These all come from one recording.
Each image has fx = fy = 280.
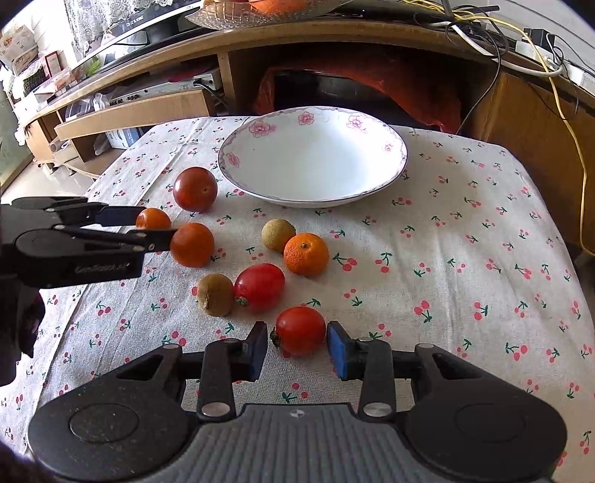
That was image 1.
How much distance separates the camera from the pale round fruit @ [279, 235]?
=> ~0.201 m
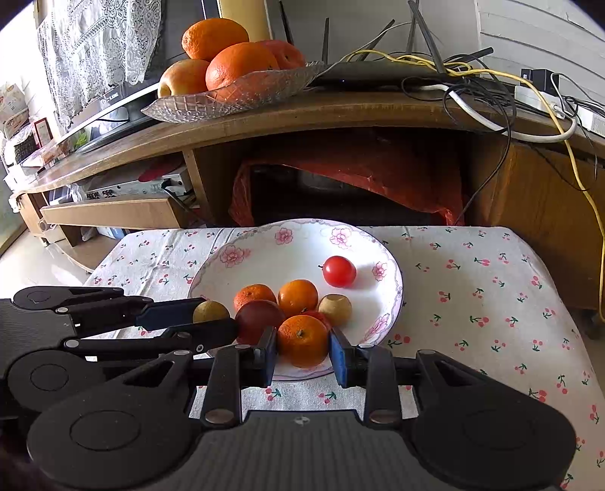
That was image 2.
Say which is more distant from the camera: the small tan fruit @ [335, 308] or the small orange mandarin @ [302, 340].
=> The small tan fruit
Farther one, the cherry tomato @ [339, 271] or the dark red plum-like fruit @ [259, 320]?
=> The cherry tomato
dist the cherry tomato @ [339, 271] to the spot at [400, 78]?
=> ~0.280 m
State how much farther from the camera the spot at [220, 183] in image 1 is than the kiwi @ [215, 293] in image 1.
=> ~0.100 m
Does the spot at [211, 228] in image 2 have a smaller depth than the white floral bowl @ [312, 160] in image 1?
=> No
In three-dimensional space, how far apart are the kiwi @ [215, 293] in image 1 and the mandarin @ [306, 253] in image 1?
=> ~0.065 m
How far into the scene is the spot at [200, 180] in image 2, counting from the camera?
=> ~0.363 m
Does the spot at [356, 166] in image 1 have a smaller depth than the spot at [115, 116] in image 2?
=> Yes
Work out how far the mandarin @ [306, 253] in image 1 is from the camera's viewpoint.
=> ~0.182 m
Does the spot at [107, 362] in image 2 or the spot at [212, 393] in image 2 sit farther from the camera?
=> The spot at [107, 362] in image 2
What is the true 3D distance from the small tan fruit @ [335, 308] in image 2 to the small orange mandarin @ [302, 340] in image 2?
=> ~0.082 m
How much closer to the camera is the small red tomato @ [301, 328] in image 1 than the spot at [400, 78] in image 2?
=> 0.148 m
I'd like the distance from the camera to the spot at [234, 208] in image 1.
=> ~0.247 m
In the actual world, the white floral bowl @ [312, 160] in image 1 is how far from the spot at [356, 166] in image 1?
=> ~0.047 m
